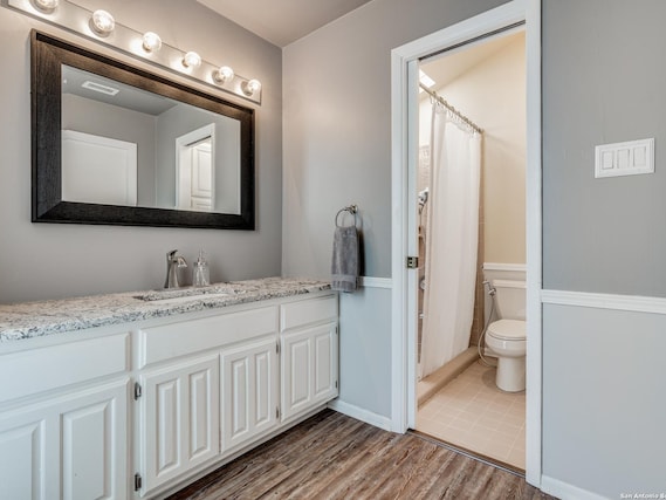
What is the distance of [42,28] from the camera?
1.58 m

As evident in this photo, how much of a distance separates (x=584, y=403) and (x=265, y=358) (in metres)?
1.41

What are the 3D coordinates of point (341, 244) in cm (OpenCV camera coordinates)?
(5, -3, 208)

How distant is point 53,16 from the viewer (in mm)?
1600

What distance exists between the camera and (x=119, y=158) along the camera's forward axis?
5.98ft

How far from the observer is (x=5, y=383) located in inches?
42.5

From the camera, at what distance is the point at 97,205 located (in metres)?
1.72

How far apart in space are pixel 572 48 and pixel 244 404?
6.92 feet

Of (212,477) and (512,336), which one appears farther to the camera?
(512,336)

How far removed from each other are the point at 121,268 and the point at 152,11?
1.35 meters

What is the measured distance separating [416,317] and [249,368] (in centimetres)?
92

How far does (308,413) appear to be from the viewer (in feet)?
6.91

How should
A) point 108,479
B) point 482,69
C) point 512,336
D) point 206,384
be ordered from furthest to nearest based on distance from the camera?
point 482,69 → point 512,336 → point 206,384 → point 108,479

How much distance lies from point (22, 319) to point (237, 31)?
198 cm

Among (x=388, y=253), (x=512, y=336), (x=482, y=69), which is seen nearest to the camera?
(x=388, y=253)

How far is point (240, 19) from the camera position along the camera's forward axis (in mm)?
2239

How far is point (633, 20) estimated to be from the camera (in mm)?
1284

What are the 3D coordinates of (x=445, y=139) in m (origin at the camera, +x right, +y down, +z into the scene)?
(0.84, -0.82, 2.62)

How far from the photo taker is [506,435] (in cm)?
196

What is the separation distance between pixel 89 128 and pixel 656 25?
2.36 meters

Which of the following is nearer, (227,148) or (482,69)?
(227,148)

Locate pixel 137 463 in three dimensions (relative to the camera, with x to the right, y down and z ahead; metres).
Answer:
(-0.73, 0.80, 1.37)

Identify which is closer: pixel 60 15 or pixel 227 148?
pixel 60 15
